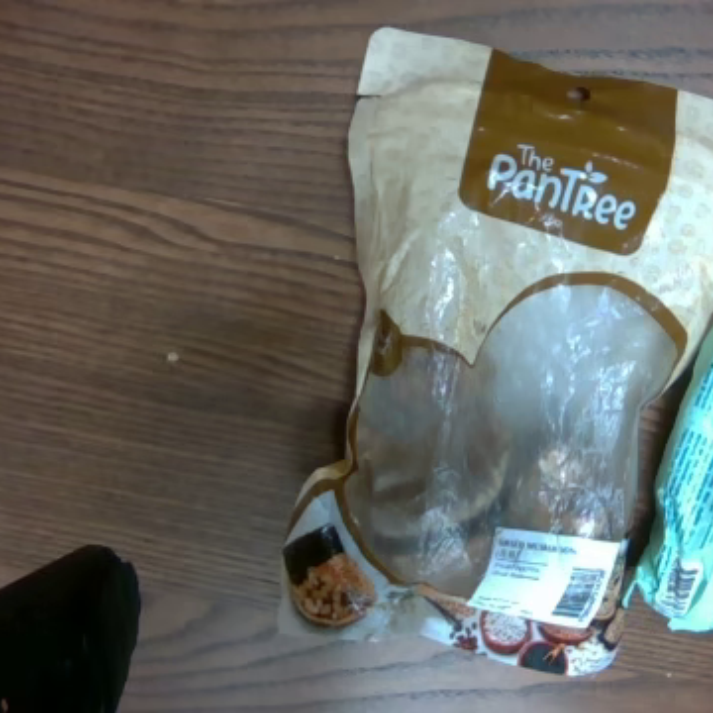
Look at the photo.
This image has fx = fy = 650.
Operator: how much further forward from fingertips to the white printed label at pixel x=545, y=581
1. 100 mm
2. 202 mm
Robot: 1. 100 mm
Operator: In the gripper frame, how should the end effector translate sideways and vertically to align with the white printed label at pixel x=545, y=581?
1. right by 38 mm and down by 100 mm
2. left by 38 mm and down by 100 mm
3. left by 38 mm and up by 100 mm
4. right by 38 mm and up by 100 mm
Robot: 1. right by 38 mm and down by 100 mm
